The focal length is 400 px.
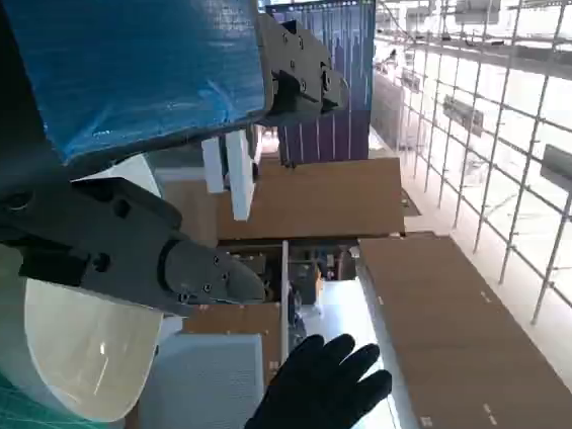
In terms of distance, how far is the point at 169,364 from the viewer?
118.2 centimetres

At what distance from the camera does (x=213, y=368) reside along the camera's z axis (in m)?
1.180

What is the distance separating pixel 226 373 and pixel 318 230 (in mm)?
3092

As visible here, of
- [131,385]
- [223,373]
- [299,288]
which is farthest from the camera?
[299,288]

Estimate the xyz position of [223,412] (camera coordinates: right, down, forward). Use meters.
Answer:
(-0.187, 0.591, 1.180)

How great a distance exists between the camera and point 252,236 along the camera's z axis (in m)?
4.218

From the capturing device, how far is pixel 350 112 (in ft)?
4.927

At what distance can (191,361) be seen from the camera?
1180 mm

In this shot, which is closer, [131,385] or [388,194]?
[131,385]

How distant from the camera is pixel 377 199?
14.346ft

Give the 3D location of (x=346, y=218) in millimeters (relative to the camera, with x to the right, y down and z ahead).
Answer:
(649, 37, 4279)

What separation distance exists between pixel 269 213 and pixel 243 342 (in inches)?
126.03

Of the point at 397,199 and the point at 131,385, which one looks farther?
the point at 397,199

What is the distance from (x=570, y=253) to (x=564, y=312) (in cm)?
43.8

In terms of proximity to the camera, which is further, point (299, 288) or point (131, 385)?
point (299, 288)

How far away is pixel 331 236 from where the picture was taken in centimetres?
418.8

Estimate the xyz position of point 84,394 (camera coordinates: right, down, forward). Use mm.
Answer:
(-182, 162, 352)

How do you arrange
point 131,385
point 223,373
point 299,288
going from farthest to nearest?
point 299,288 > point 223,373 > point 131,385

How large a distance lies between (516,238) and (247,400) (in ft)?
10.434

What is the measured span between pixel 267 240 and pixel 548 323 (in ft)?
8.271

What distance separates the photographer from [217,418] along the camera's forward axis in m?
1.179

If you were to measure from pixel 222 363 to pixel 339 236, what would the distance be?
3.098 meters

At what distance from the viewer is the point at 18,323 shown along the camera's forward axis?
0.792ft
